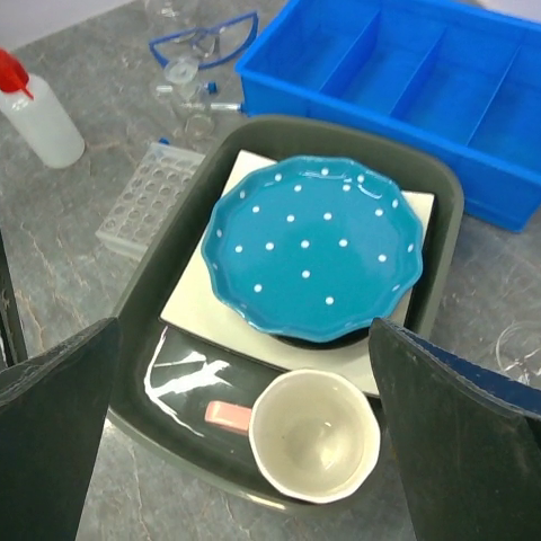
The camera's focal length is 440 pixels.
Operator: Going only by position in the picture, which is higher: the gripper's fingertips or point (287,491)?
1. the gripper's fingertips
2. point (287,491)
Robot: 1. the gripper's fingertips
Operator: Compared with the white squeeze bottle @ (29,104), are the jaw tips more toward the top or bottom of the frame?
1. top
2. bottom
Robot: 2. bottom
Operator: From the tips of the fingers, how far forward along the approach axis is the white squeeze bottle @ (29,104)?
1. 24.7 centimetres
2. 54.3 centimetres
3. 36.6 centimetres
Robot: 3. 36.6 centimetres
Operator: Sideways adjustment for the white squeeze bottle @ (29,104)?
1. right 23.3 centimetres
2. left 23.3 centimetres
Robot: 2. left 23.3 centimetres
